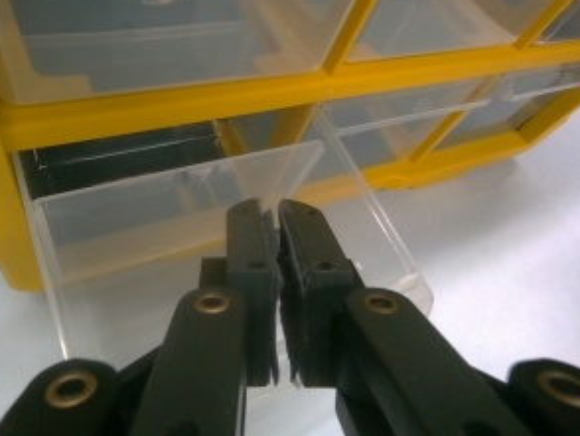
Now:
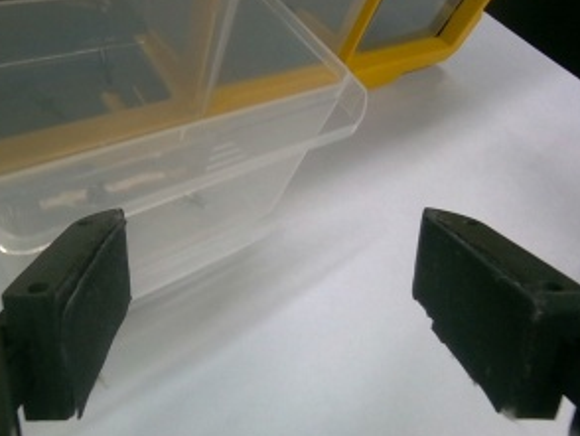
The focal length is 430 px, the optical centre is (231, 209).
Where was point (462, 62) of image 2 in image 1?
[540, 151]
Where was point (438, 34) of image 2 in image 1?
[518, 128]
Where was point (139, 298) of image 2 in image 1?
hidden
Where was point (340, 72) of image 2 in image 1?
[410, 269]
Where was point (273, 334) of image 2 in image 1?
out of view
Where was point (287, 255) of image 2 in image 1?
hidden
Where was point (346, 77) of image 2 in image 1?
[414, 282]
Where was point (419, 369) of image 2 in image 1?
out of view
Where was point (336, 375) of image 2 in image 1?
out of view
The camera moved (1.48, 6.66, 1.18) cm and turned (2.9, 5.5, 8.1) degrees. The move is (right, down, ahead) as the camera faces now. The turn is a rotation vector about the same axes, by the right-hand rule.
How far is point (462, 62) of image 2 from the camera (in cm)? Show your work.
Same point in image 1: (540, 151)
Lens distortion: small
Without the rotation = (540, 151) rotated by (-2.9, -5.5, -8.1) degrees = (471, 139)
Disparity in y = 139 − 62 = 77 px
Pixels from centre = 139 − 209 = -70 px
Depth = (focal length × move down − pixels from centre × move ahead) ÷ disparity = (430 × 6.66 − (-70) × 1.18) ÷ 77 = (2863.8 − (-82.6)) ÷ 77 = 2946.4 ÷ 77 = 38.3 cm
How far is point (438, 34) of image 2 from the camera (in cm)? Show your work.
Same point in image 1: (518, 128)
Lens distortion: small
Without the rotation = (518, 128) rotated by (-2.9, -5.5, -8.1) degrees = (448, 120)
Disparity in y = 120 − 34 = 86 px
Pixels from centre = 120 − 209 = -89 px
Depth = (focal length × move down − pixels from centre × move ahead) ÷ disparity = (430 × 6.66 − (-89) × 1.18) ÷ 86 = (2863.8 − (-105.02)) ÷ 86 = 2968.82 ÷ 86 = 34.5 cm
